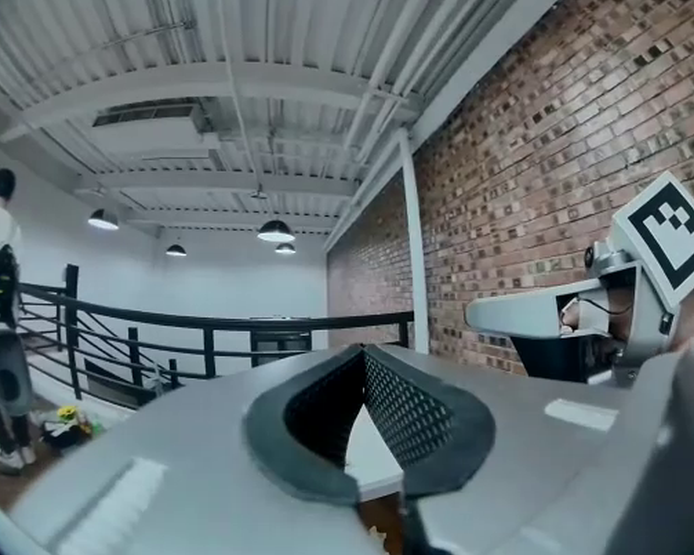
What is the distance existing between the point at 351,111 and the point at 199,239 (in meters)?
6.163

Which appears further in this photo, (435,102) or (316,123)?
(316,123)

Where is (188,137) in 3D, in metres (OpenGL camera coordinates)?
(-1.662, 1.348, -1.568)

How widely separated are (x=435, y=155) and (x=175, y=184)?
11.975 ft

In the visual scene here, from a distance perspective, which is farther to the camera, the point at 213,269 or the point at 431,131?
the point at 213,269

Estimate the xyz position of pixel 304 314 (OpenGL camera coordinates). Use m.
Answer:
(-1.335, -1.155, -6.556)

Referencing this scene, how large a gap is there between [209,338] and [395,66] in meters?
2.589

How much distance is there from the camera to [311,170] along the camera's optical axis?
9.889ft

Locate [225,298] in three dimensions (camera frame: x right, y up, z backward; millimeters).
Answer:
(-3616, -712, -5900)

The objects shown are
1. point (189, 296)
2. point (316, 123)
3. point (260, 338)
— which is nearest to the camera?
point (316, 123)

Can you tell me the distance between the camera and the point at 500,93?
2.275 ft

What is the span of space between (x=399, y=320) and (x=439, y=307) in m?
0.326

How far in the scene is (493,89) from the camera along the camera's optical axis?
28.49 inches

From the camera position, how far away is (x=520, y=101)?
0.603 m

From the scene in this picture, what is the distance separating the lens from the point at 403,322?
1.609 meters

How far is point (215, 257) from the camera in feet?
19.351

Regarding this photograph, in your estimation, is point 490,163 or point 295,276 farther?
point 295,276

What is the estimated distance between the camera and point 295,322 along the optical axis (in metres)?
1.425

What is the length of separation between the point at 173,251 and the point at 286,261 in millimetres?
3194

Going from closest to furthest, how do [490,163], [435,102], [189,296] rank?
1. [490,163]
2. [435,102]
3. [189,296]

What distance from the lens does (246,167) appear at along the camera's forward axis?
9.228 feet

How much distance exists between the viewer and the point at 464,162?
1082mm

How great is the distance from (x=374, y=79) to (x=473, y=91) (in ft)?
2.271
